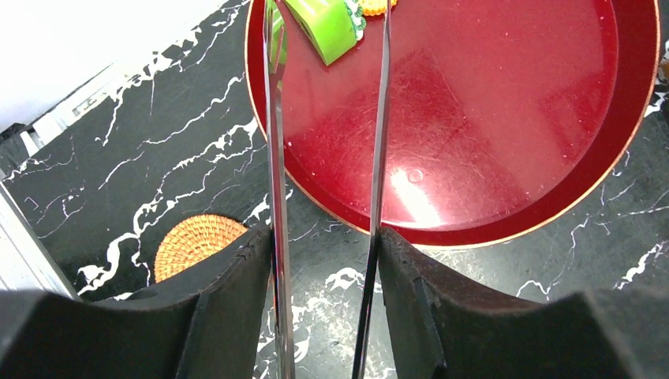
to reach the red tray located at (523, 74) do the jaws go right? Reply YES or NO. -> YES
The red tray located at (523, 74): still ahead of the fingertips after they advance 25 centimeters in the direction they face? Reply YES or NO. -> NO
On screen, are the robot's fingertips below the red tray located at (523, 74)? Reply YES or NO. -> YES
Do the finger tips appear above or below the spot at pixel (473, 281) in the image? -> above
